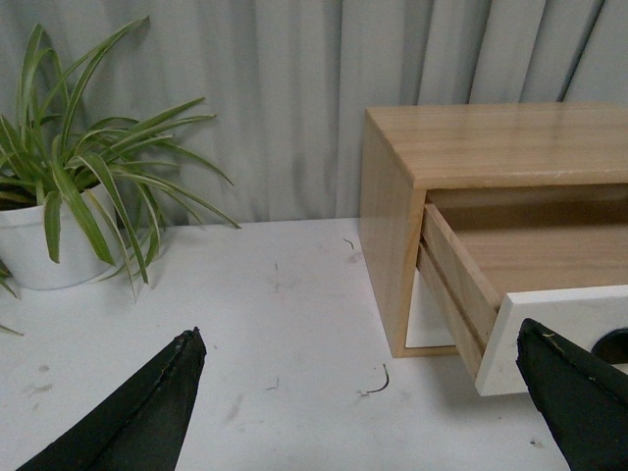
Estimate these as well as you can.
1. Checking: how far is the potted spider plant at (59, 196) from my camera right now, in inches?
Roughly 17.4 inches
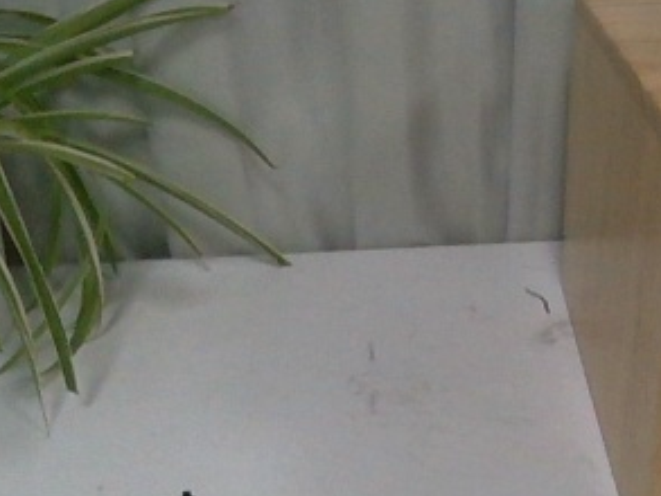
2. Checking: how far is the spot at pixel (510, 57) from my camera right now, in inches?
Roughly 24.1 inches
